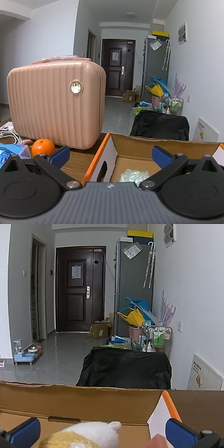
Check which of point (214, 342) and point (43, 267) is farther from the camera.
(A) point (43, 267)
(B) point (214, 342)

A

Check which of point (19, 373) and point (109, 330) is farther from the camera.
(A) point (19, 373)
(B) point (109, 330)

B

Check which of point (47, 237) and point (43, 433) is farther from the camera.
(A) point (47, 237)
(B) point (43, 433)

A

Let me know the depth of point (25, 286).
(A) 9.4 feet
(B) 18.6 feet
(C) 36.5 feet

A

